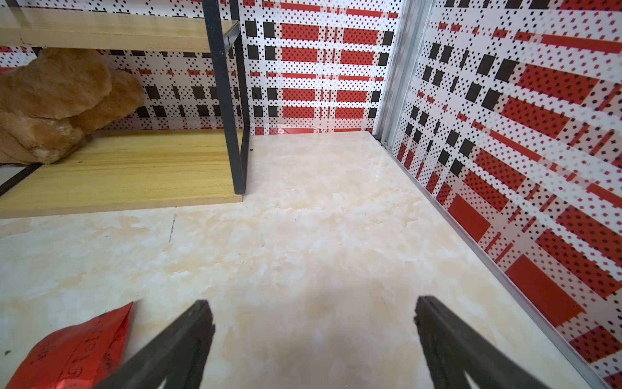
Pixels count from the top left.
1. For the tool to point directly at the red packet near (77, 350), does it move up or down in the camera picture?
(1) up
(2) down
2
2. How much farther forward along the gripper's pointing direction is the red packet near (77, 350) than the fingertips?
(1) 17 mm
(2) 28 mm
2
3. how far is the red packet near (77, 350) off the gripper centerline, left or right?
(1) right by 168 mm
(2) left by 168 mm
2
